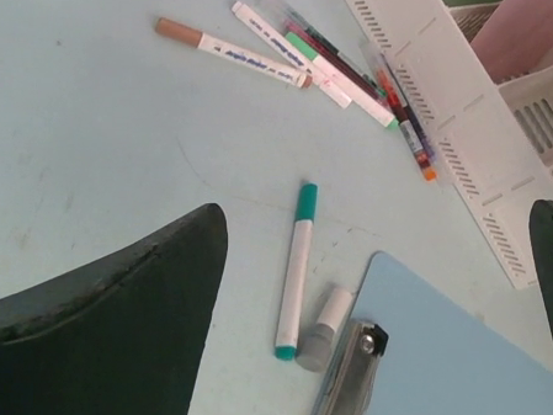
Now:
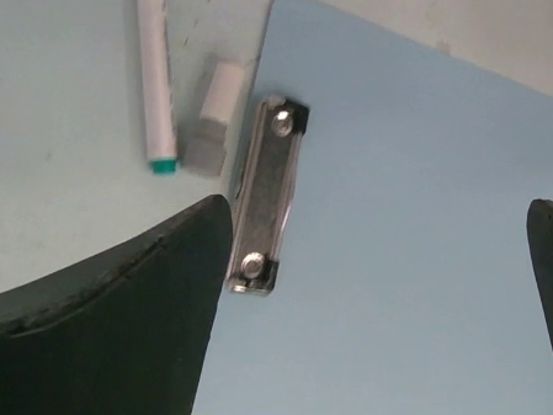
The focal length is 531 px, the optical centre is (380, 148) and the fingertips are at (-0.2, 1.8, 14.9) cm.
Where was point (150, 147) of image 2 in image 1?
[281, 336]
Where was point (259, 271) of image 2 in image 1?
out of view
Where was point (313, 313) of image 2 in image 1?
out of view
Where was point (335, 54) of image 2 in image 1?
[408, 303]
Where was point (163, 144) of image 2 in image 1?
[292, 335]
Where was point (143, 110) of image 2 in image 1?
[280, 310]
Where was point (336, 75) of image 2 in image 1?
[407, 319]
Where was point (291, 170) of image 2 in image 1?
[368, 384]
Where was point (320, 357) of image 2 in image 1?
out of view
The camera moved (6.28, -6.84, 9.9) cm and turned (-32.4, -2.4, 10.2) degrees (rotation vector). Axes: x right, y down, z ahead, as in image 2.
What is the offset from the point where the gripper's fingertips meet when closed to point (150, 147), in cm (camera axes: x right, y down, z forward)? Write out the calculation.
In image 1: (281, 336)
Lens distortion: small
Without the rotation = (281, 336) rotated by (32.4, 2.4, -10.2) degrees = (314, 40)
Parallax in x = 314 - 150 = 164 px
Pixels from centre = 314 - 380 = -66 px
Depth = (focal length · move right - pixels from centre · move ahead) / parallax = (531 · 6.28 - (-66) · 9.9) / 164 = (3334.68 - (-653.4)) / 164 = 3988.08 / 164 = 24.3 cm
Right of the camera = (x - centre x) · depth / focal length = (150 - 380) · 24.3 / 531 = -10.5 cm
Down from the camera = (y - centre y) · depth / focal length = (147 - 148) · 24.3 / 531 = 0.0 cm
Offset = (right, down, depth) - fingertips = (-10.5, 0.0, 24.3) - (-0.2, 1.8, 14.9) = (-10.3, -1.8, 9.4) cm
Between the fingers? no
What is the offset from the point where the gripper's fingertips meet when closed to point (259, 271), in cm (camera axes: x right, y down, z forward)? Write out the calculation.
In image 1: out of view, so can't triangulate
Estimated depth ≈ 26.0 cm
Right of the camera = (x - centre x) · depth / focal length = (259 - 380) · 26.0 / 531 = -5.9 cm
Down from the camera = (y - centre y) · depth / focal length = (271 - 148) · 26.0 / 531 = 6.0 cm
Offset = (right, down, depth) - fingertips = (-5.9, 6.0, 26.0) - (-0.2, 1.8, 14.9) = (-5.7, 4.2, 11.1) cm
Between the fingers? no
